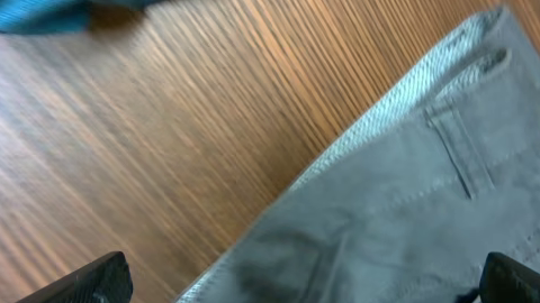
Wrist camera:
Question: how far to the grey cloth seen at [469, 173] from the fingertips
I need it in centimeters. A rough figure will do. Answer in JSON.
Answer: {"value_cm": 13}

